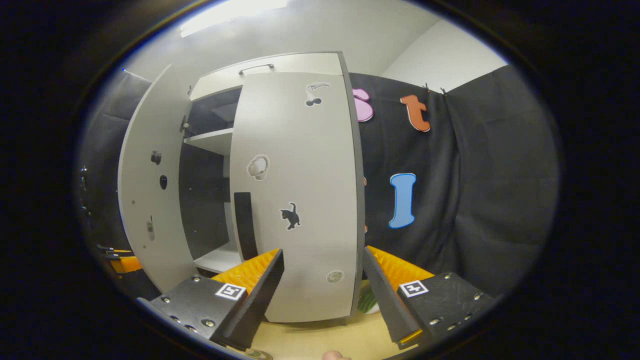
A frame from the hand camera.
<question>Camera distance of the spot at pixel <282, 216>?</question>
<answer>12.7 in or so.</answer>
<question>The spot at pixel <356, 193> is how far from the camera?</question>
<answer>About 13.1 in.</answer>
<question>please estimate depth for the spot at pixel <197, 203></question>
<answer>Looks like 17.1 in.</answer>
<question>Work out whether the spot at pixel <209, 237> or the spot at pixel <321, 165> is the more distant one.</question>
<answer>The spot at pixel <209, 237>.</answer>
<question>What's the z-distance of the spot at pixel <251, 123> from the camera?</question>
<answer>Close to 12.7 in.</answer>
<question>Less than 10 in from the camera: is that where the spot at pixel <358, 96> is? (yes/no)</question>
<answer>no</answer>
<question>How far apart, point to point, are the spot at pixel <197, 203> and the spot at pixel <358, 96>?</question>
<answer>Straight line: 35.6 in.</answer>
